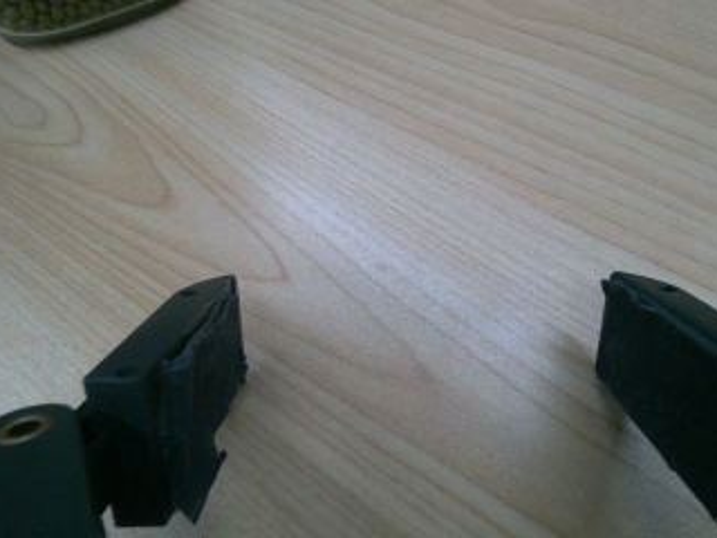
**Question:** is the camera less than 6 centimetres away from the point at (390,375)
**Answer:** no

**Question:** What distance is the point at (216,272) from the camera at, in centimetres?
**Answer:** around 12.0 centimetres

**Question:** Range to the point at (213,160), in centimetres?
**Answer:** around 13.7 centimetres

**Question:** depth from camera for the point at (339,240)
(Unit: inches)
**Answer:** around 4.8 inches

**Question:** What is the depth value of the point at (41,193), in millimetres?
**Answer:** around 133 millimetres

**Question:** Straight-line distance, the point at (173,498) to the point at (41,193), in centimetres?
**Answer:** around 10.4 centimetres

